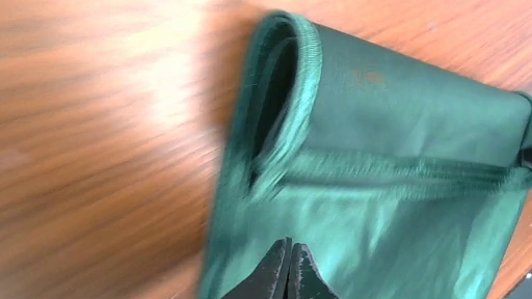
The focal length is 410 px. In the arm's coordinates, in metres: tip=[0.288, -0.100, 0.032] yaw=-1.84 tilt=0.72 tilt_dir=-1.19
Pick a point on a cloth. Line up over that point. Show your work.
Cloth: at (373, 156)
Where the gripper would land: (260, 222)
Offset right in the picture: about 0.057 m
Offset up in the picture: about 0.018 m
Picture right, in the arm's axes = (cos(yaw), sin(yaw)) = (cos(-1.84), sin(-1.84)) = (-0.266, -0.964)
Picture up, in the arm's axes = (-sin(yaw), cos(yaw)) = (0.964, -0.266)
Move = offset right * picture right + offset up * picture up = 0.057 * (-0.266, -0.964) + 0.018 * (0.964, -0.266) = (0.002, -0.060) m
New position = tip + move = (0.288, -0.100) + (0.002, -0.060) = (0.290, -0.160) m
Length of the move = sqrt(0.002^2 + (-0.060)^2) = 0.060 m
Already lined up (within 0.02 m)? 0.060 >= 0.02, so no
